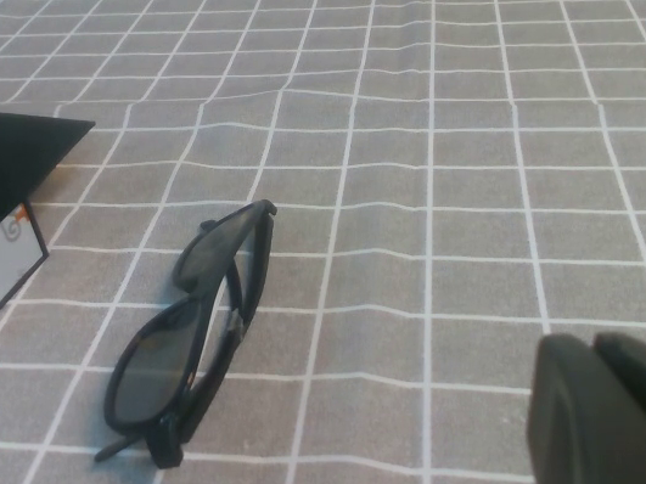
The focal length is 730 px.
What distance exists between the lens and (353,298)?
1.111ft

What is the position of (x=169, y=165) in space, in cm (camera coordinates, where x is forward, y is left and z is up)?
(43.5, 9.1, 4.5)

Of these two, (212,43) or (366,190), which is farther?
(212,43)

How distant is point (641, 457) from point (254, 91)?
45.4 centimetres

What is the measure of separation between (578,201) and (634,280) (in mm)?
62

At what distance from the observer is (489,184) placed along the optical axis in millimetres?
404

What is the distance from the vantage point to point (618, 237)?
1.197 feet

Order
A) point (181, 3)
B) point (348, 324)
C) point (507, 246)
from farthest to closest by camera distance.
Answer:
point (181, 3), point (507, 246), point (348, 324)

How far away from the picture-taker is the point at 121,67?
0.546 m

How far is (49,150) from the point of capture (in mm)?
381

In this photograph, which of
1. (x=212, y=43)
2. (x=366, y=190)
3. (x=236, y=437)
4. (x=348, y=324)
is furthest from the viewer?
(x=212, y=43)

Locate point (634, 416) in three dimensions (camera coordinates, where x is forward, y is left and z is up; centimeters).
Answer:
(8.6, -3.6, -2.0)

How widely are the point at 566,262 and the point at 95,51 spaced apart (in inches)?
15.65

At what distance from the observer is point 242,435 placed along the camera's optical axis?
28.2 centimetres

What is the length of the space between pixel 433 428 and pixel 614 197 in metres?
0.181

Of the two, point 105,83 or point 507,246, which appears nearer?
point 507,246

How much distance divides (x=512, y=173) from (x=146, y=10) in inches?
14.74

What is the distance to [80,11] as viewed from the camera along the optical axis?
0.637m

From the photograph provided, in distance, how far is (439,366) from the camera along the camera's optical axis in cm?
30.5

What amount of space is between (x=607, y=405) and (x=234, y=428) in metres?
0.215

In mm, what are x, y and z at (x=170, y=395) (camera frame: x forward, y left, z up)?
(281, 59, -60)

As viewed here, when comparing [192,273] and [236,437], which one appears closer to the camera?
[236,437]

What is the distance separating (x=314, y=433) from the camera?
282 millimetres
